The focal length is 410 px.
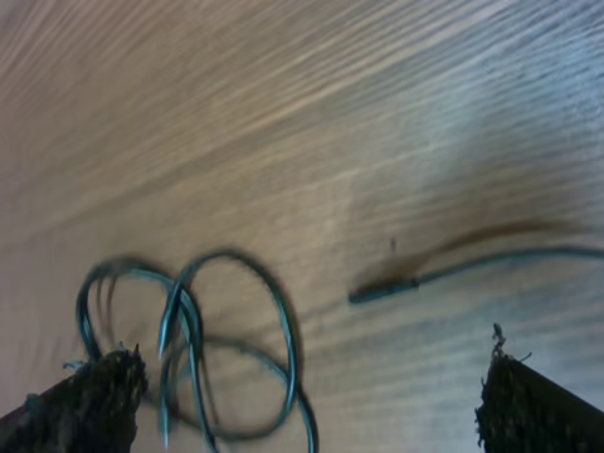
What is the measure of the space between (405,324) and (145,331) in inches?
7.49

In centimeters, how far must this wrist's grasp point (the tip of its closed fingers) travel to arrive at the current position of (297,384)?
15.1

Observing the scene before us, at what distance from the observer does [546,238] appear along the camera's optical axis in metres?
0.163

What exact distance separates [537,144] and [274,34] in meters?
0.139

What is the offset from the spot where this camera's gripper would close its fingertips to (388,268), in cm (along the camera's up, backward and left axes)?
(1.4, -10.4, -3.9)

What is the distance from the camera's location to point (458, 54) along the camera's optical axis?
17.1 cm

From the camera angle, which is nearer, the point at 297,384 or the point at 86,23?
the point at 297,384

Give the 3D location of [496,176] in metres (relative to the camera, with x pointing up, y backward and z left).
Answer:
(0.021, -0.170, -0.083)

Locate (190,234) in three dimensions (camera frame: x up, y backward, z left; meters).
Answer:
(-0.005, -0.260, 0.070)

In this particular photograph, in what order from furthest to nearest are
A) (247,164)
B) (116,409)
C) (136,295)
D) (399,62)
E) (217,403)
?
(136,295), (217,403), (247,164), (399,62), (116,409)

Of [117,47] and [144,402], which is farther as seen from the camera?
[144,402]

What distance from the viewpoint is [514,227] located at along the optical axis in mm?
169

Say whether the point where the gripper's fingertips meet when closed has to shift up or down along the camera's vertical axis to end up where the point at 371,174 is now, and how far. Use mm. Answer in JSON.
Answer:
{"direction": "up", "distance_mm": 60}

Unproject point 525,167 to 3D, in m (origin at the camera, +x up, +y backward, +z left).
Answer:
(0.024, -0.164, -0.092)

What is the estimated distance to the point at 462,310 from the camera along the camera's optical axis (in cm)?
18.4

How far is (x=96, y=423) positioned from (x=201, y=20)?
22.2 cm

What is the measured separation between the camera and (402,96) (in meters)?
0.185

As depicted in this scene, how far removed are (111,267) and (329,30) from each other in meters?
0.224

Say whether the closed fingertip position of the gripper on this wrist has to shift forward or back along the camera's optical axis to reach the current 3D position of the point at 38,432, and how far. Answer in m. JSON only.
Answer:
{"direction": "back", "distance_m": 0.033}

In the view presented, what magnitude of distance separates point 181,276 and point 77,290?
11.8 centimetres

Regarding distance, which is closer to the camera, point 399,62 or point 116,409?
point 116,409

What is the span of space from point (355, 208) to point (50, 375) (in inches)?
12.87

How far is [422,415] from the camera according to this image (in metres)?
0.200

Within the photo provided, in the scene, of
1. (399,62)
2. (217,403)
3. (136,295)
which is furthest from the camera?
(136,295)

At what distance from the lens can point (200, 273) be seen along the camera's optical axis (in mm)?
260

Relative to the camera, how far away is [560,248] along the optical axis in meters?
0.161

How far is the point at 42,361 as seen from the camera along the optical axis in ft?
1.210
